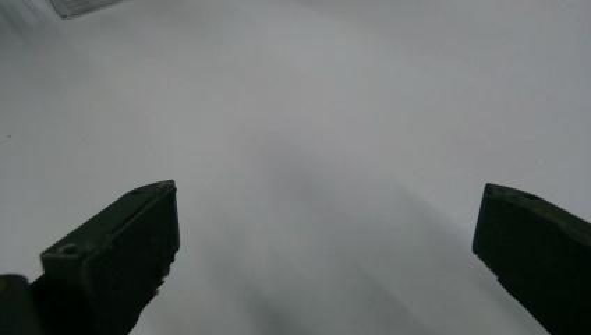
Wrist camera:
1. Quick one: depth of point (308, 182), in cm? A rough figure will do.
16
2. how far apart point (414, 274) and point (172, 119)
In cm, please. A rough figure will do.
16
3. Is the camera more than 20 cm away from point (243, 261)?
nope
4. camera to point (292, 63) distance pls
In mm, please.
219
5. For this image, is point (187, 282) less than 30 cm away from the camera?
yep
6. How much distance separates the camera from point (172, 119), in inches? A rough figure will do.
7
